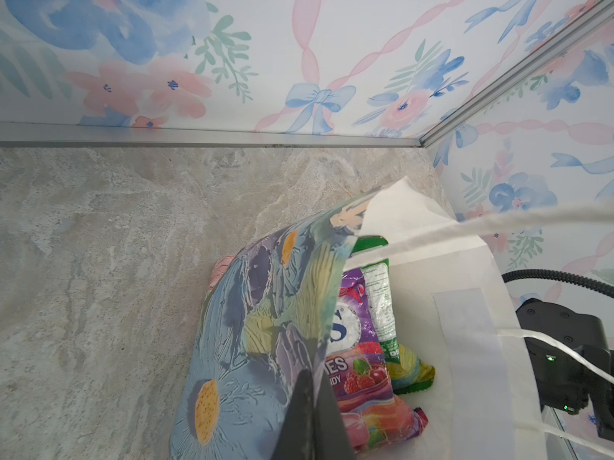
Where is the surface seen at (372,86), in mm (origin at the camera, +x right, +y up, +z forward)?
(124, 255, 489)

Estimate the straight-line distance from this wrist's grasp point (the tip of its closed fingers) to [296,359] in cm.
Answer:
1.0

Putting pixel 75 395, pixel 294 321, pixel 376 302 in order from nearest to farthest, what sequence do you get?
pixel 294 321 < pixel 376 302 < pixel 75 395

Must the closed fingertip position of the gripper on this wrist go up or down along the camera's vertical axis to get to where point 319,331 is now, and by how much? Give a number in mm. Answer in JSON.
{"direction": "up", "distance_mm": 18}

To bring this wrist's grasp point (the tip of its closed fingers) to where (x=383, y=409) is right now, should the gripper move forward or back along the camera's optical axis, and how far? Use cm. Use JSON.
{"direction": "forward", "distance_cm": 8.9}

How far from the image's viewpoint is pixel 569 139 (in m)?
0.589

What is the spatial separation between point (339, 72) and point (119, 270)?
40.7 centimetres

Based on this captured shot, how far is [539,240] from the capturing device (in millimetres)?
660

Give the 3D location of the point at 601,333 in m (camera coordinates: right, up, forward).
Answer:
(0.283, -0.093, 0.235)

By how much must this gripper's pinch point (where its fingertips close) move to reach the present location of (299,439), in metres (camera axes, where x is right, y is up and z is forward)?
(-0.005, 0.005, -0.031)

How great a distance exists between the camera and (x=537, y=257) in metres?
0.667

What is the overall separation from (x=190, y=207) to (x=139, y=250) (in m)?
0.077

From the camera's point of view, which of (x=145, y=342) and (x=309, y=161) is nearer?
(x=145, y=342)

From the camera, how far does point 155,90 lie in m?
0.328

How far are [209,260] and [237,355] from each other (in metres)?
0.214

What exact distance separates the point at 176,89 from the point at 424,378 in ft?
1.353

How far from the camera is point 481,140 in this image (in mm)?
724

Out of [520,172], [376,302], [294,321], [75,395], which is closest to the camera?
[294,321]

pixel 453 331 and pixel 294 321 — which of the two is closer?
pixel 294 321

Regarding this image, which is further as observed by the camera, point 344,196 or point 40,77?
point 344,196

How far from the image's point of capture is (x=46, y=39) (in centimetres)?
24.3

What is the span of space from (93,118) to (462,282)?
44.2 centimetres

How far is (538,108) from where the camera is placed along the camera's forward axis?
622 millimetres

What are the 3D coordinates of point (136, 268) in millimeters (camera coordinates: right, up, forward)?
(-189, -41, 294)

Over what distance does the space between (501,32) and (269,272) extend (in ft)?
2.157

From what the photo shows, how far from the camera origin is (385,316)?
210 millimetres

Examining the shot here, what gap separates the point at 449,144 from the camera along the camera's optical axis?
0.790 m
